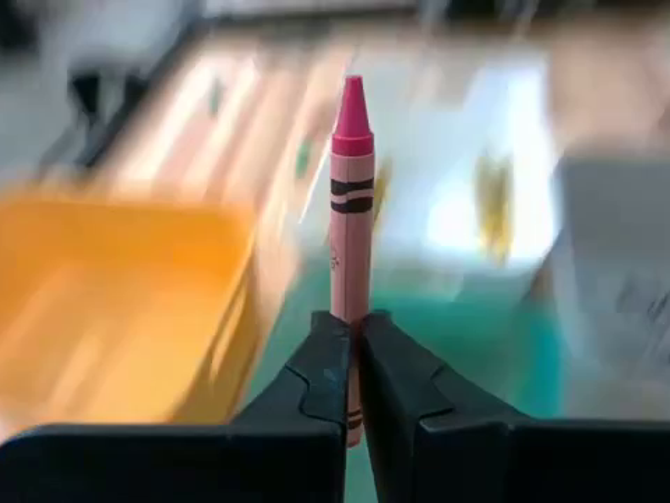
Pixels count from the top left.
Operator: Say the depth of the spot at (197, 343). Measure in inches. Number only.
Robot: 11.4
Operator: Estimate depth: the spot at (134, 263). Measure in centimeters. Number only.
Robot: 31.5
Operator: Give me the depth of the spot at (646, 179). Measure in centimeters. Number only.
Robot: 26.4
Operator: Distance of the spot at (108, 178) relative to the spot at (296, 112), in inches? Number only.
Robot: 7.8
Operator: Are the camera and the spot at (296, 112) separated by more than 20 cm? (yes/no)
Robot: Yes
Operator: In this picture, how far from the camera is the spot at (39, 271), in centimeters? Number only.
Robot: 31.9
